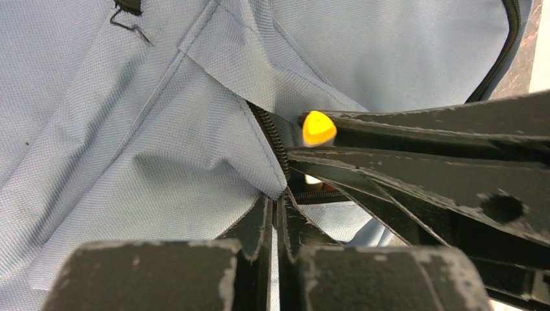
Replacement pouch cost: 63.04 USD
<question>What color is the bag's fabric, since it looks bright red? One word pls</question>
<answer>Grey</answer>
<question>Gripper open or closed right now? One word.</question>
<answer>Open</answer>
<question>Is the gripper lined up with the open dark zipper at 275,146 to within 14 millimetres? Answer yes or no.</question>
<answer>No</answer>
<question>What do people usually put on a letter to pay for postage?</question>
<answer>A postage stamp</answer>
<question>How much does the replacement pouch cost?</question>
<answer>63.04 USD</answer>
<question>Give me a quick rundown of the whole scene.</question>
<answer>A close-up of light blue-grey fabric, likely a bag or pouch, with dark zippers. Black gripper fingers reach in from the right beside a small yellow-topped item at the zipper opening. More dark, blurry gripper hardware sits along the bottom edge.</answer>
